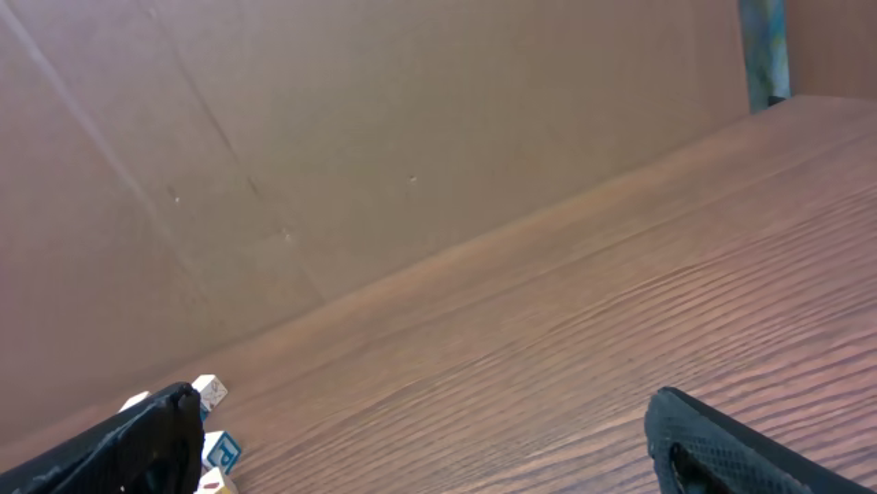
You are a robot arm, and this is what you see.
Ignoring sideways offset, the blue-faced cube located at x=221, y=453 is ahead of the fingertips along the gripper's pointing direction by 0.215 meters.
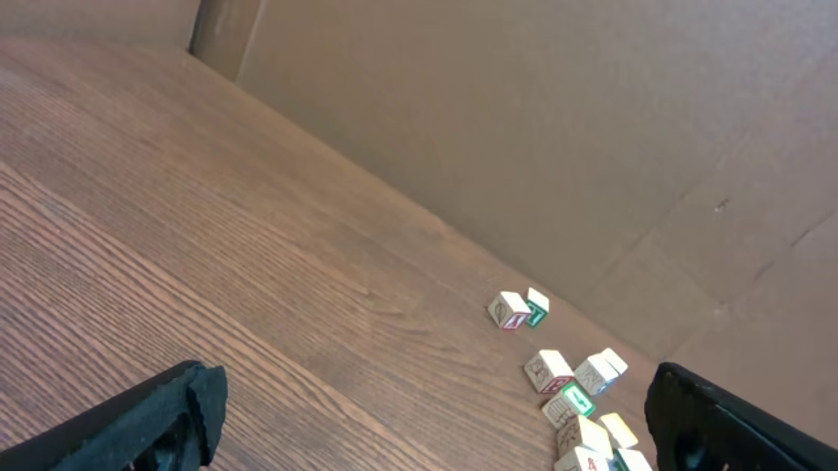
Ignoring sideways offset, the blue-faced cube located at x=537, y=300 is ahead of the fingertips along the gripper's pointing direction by 0.350 meters.
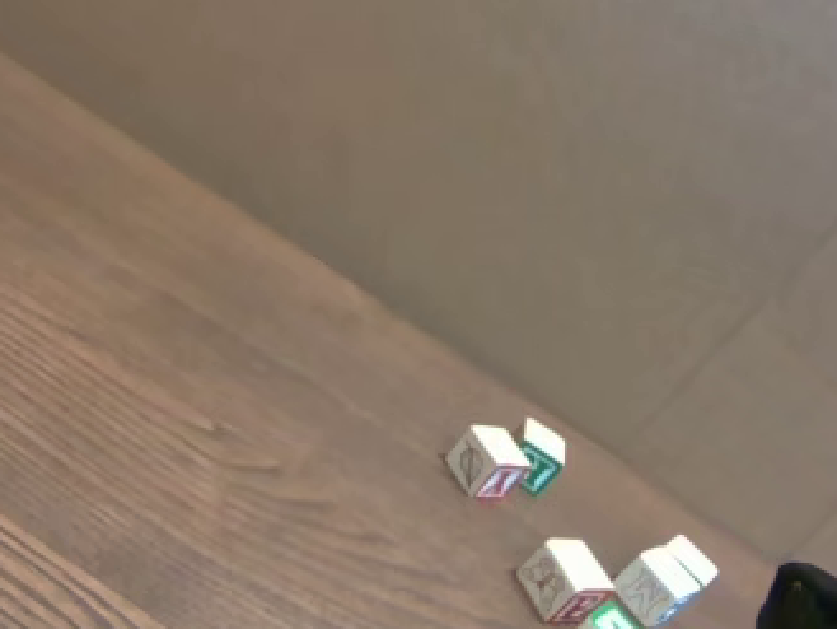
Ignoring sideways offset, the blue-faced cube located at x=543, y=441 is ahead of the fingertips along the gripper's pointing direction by 0.351 meters.
